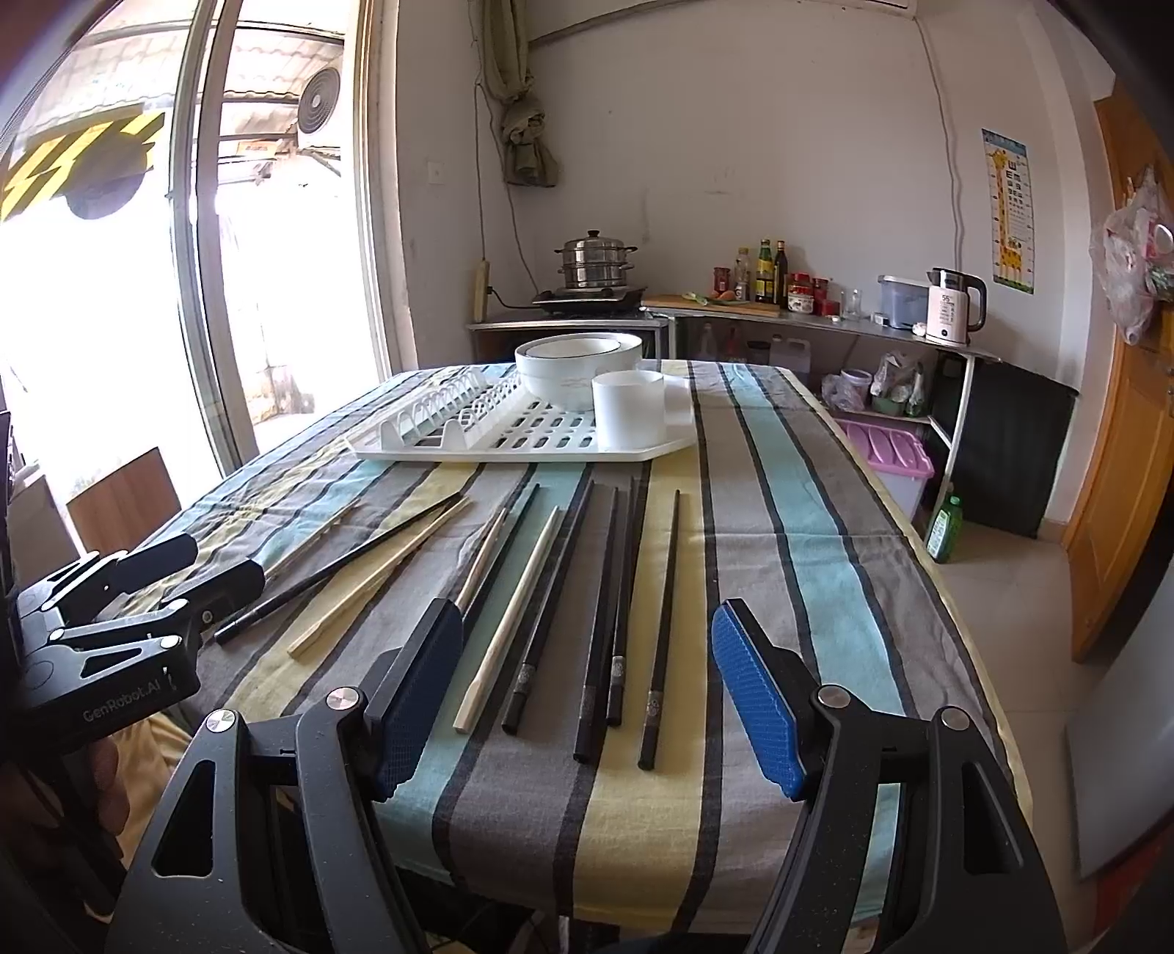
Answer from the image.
After a quarter turn clockwise of the image, which of the wooden chopstick at pixel (470, 707) or the white cup lies closer to the left edge?
the wooden chopstick
Once the picture is rotated 180 degrees, which would have the smaller top-origin y pixel value, the white cup or the black chopstick at pixel (654, 710)?
the black chopstick
